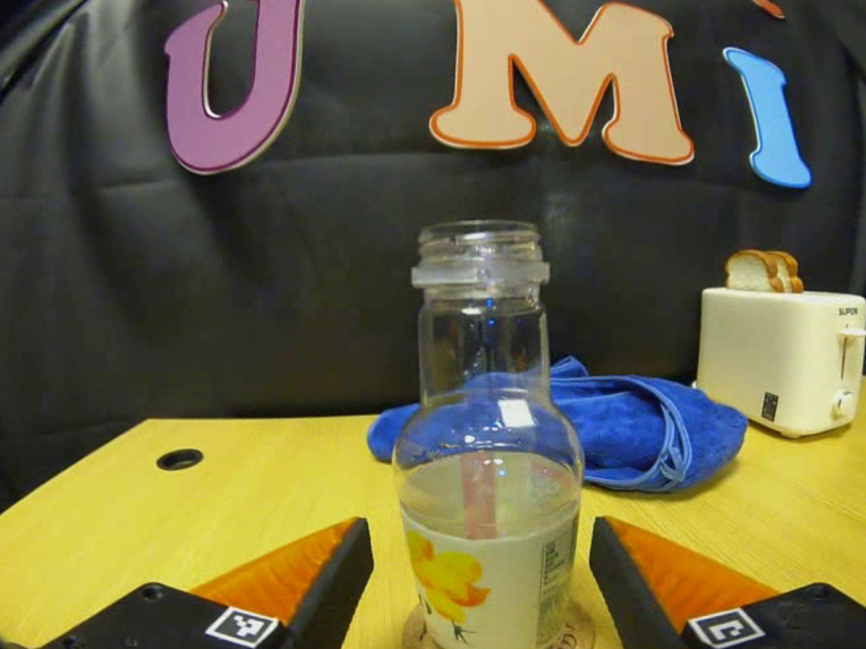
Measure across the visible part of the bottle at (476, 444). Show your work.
Real span: about 4.9 cm
Edges: (394, 459), (572, 427)
Span in the image = sqrt((572 - 394)^2 + (459 - 427)^2) = 181 px
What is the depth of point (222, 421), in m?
0.434
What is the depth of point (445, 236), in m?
0.103
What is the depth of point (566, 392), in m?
0.398
